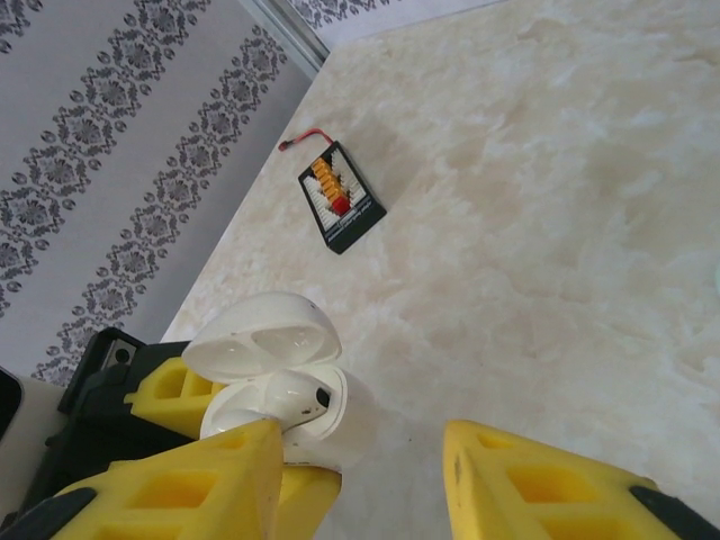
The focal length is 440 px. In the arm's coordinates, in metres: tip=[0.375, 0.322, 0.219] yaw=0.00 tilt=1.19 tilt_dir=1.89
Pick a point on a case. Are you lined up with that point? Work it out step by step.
Case: pixel (338, 411)
Spot straight below the gripper: (606, 527)
Offset right in the picture ≈ -0.009 m
Offset up in the picture ≈ 0.009 m
Picture right, in the arm's axes = (cos(yaw), sin(yaw)) = (cos(0.00), sin(0.00)) = (1.000, 0.000)
Picture up, in the arm's axes = (-sin(yaw), cos(yaw)) = (0.000, 1.000)
Move = offset right × picture right + offset up × picture up = -0.009 × (1.000, 0.000) + 0.009 × (0.000, 1.000) = (-0.009, 0.009) m
Target = tip + move = (0.375, 0.322) + (-0.009, 0.009) = (0.366, 0.331) m
Distance to move = √((-0.009)² + 0.009²) = 0.013 m
Lined up (within 0.02 m)? 0.013 < 0.02, so yes
